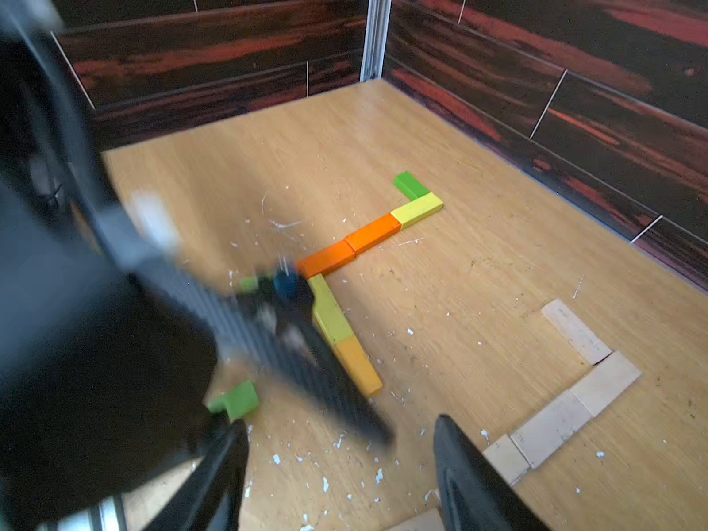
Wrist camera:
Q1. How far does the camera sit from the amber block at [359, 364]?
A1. 12.7 inches, roughly.

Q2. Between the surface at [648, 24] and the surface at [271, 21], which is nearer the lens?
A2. I'd say the surface at [648, 24].

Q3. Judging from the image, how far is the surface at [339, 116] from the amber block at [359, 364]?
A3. It's about 20.6 inches.

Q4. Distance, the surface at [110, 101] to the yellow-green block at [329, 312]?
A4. Approximately 22.2 inches.

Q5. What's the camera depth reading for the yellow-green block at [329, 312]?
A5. About 14.0 inches from the camera.

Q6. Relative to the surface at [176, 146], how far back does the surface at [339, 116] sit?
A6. By about 4.6 inches.

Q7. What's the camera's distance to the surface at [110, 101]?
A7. The surface at [110, 101] sits about 20.4 inches away.

